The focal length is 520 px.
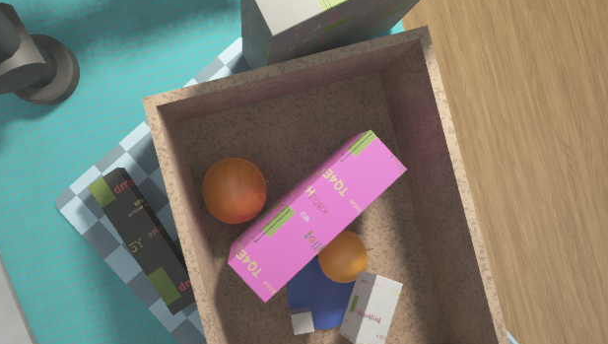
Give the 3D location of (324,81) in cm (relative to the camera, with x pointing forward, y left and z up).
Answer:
(66.4, -2.6, 11.5)

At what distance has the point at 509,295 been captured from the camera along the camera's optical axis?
1.64 m

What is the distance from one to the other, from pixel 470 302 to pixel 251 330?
27.9 cm

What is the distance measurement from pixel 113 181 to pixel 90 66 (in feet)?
0.54

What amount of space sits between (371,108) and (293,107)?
10.6 cm

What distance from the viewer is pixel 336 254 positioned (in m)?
0.63

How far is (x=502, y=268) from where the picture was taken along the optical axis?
1636mm

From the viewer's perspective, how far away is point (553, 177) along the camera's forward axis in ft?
5.43

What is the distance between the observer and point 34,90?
24.82 inches

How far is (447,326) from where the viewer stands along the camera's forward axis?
703mm

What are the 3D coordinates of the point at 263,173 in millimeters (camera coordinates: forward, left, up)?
(691, 54, -3)

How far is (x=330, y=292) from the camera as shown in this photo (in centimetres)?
69.6

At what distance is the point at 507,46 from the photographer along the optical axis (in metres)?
1.64

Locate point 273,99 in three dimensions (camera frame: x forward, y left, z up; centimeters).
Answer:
(69.3, 4.1, 9.7)

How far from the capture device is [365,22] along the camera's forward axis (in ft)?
1.86
